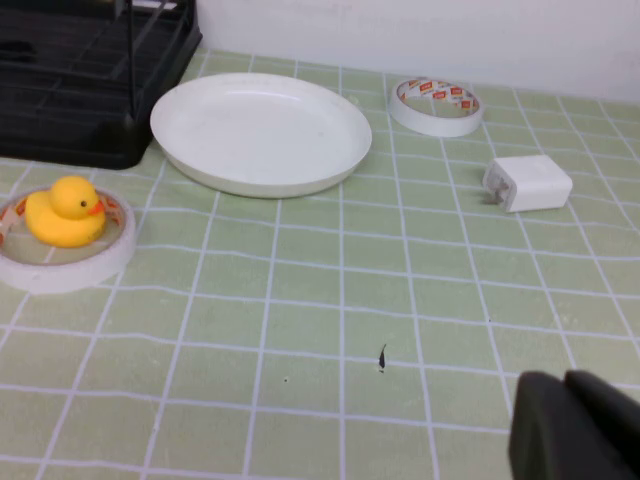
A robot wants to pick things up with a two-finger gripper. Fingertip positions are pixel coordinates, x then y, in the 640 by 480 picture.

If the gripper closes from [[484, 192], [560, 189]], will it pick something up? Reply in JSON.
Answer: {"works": true}

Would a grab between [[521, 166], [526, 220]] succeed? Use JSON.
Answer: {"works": true}

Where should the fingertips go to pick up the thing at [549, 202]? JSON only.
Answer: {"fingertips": [[482, 164], [534, 224]]}

